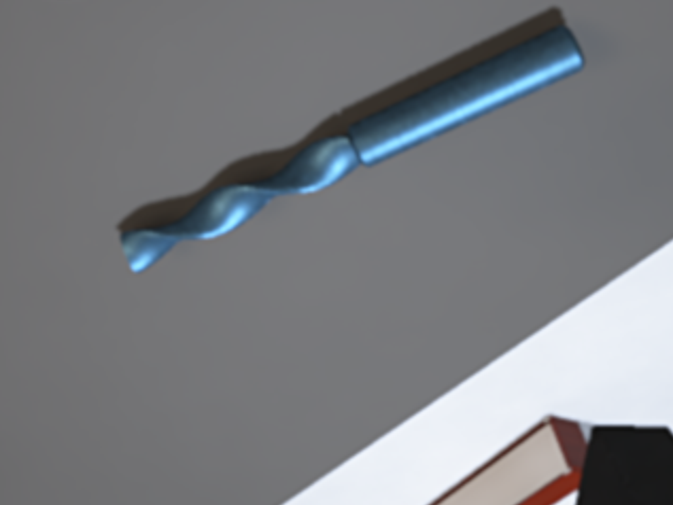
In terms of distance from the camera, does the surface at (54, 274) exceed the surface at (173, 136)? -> Yes
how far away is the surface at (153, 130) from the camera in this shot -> 16.9 cm
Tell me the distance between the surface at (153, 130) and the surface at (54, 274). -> 5.7 cm
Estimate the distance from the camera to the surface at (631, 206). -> 21.3 cm
